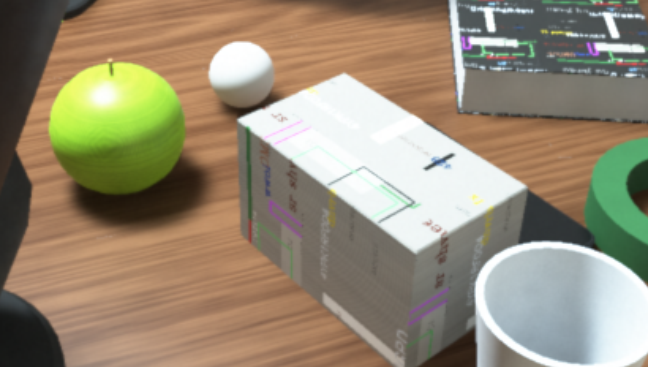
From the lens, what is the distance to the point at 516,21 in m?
0.669

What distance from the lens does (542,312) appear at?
1.420 ft

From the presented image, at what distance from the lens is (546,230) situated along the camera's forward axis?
1.759 ft

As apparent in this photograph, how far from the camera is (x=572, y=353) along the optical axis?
438 mm
